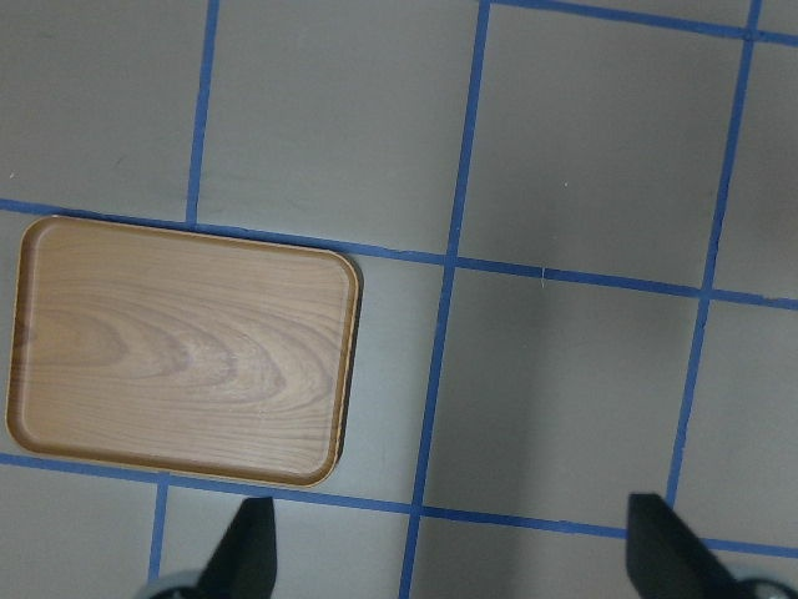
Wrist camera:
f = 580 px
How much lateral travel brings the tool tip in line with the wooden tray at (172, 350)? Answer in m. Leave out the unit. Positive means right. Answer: -0.227
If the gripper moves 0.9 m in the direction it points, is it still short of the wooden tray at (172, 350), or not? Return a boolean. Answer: False
